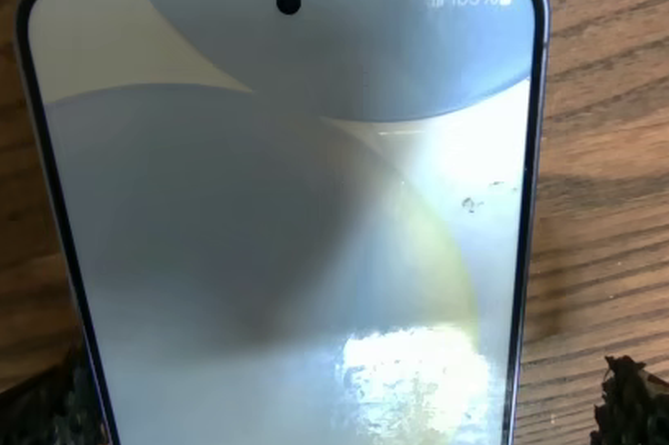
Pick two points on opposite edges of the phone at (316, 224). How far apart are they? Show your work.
True span ≈ 7.8 cm
Edges: (58, 224), (530, 224)
Span in the image = 530 - 58 = 472 px
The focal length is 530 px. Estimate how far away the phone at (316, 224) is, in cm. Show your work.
Depth = focal length × true span / span in the image = 530 × 7.8 / 472 = 8.8 cm
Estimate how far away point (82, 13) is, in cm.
7.4
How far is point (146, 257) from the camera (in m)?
0.086
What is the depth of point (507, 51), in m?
0.081
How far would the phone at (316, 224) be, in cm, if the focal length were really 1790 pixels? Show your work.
Depth = focal length × true span / span in the image = 1790 × 7.8 / 472 = 29.6 cm
